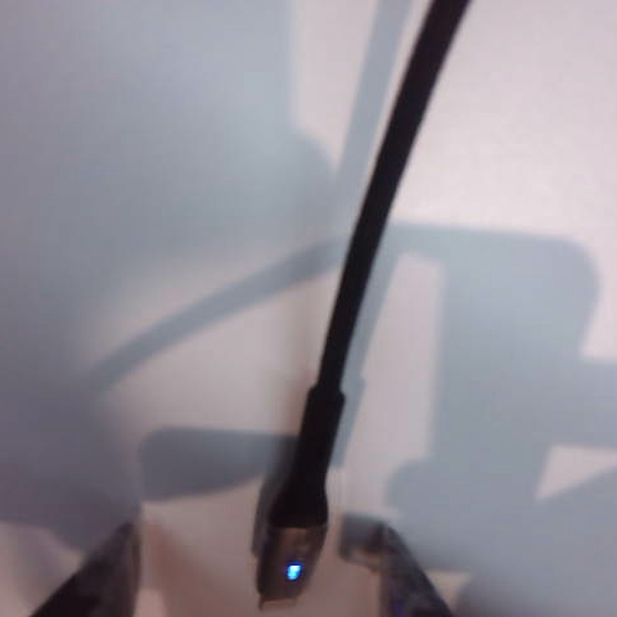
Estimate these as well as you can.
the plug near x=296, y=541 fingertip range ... 0.6 cm
